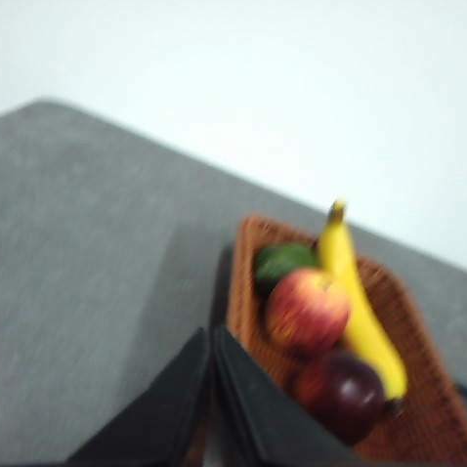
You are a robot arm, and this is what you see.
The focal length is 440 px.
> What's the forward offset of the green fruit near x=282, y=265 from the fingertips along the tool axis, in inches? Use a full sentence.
Ignoring sideways offset, the green fruit near x=282, y=265 is ahead of the fingertips along the tool axis by 11.0 in.
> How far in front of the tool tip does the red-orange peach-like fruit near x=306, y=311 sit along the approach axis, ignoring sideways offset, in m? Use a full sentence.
The forward distance from the fingertips along the gripper's axis to the red-orange peach-like fruit near x=306, y=311 is 0.211 m.
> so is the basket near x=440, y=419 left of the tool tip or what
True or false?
False.
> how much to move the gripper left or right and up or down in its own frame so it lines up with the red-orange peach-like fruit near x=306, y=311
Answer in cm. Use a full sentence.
To center the red-orange peach-like fruit near x=306, y=311 on the tool axis, the gripper moves 7.5 cm to the right and 11.5 cm down.
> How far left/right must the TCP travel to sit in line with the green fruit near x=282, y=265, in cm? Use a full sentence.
For the fingers to line up with the green fruit near x=282, y=265, the hand should shift 6.6 cm to the right.
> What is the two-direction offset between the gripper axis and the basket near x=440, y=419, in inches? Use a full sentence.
The sideways and vertical offset from the gripper's axis to the basket near x=440, y=419 is 6.7 in to the right and 7.1 in down.
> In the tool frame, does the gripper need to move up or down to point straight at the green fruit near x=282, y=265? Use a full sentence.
For pointing at the green fruit near x=282, y=265, the required vertical shift in the gripper's frame is down.
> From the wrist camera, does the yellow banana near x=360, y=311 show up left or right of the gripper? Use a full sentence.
Compared with the jaws, the yellow banana near x=360, y=311 is off to the right.
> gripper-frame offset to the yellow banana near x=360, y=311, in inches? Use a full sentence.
The hand-frame displacement from the fingertips to the yellow banana near x=360, y=311 is 5.4 in to the right, 5.6 in down and 10.1 in forward.
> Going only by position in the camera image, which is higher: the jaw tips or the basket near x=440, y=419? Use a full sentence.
In the camera image, the jaw tips appear higher than the basket near x=440, y=419.
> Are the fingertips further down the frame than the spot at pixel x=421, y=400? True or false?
False.
